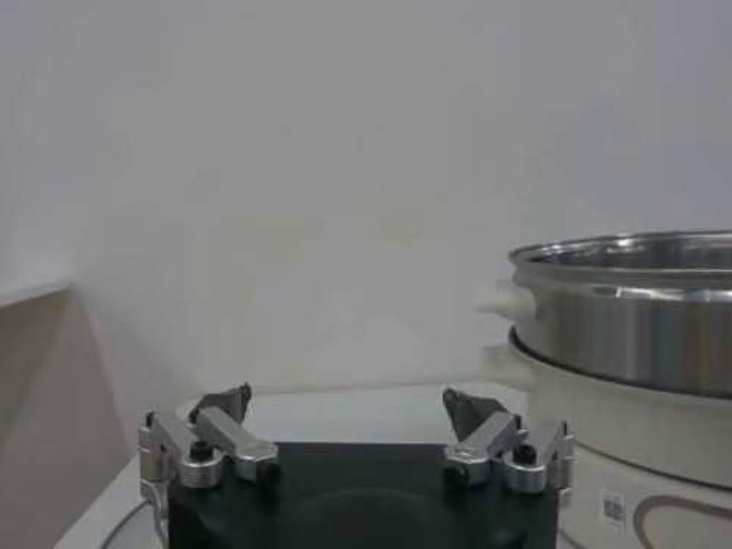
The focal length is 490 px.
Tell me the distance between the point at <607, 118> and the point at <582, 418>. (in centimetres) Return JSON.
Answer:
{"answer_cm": 50.8}
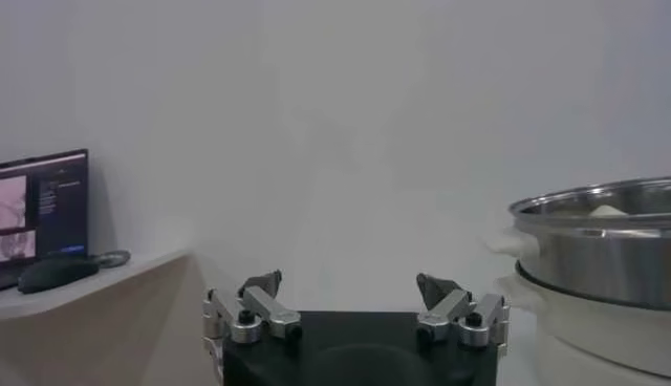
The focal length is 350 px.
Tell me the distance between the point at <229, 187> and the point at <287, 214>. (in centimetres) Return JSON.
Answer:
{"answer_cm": 14.6}
